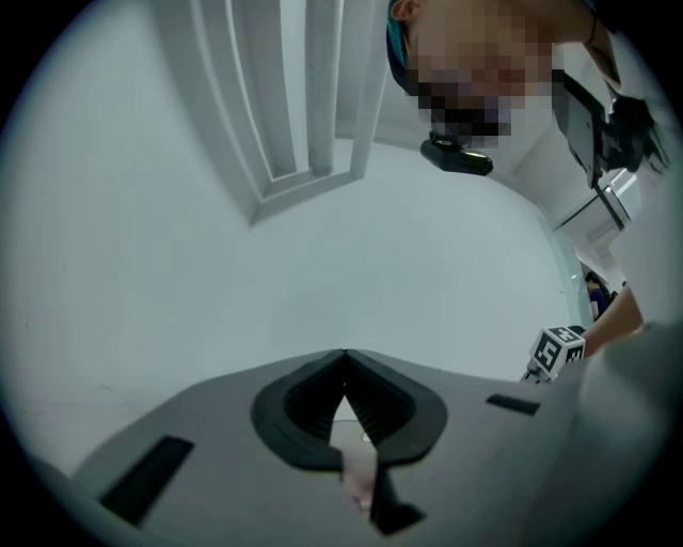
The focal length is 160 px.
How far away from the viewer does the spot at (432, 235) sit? about 70.7 cm
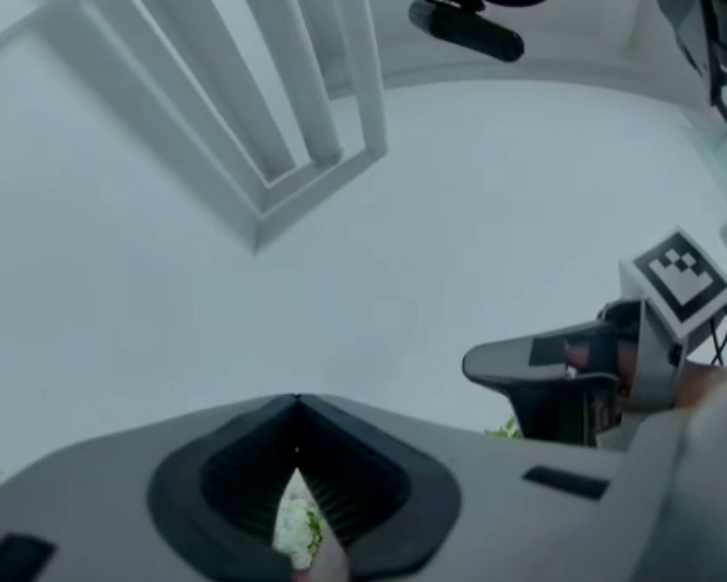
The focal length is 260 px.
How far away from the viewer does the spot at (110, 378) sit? about 31.2 cm
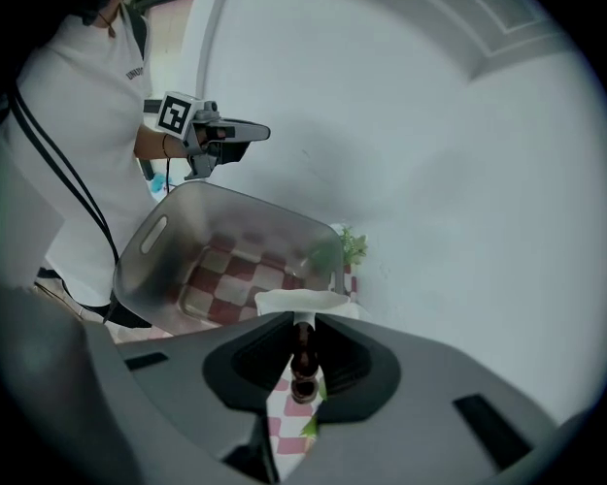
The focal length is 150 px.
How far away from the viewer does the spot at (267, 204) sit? about 28.8 cm
